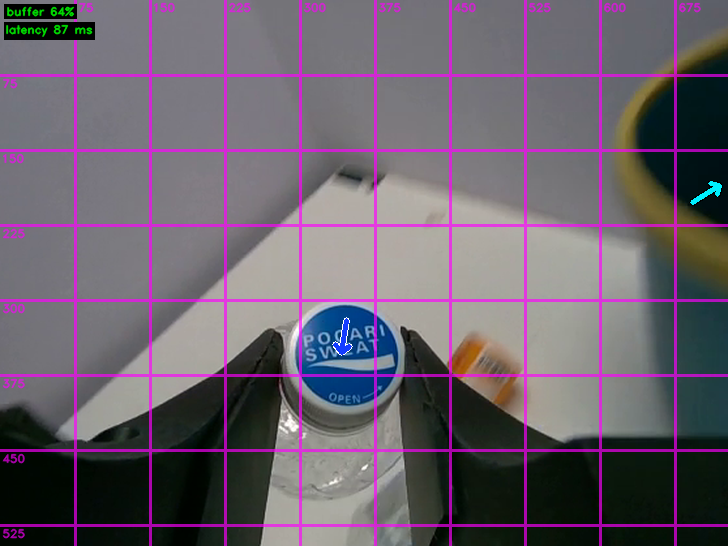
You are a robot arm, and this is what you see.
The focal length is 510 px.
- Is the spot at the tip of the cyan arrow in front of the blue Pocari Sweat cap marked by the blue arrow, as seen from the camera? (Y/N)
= N
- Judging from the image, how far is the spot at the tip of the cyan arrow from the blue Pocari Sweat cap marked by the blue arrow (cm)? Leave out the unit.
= 39.4
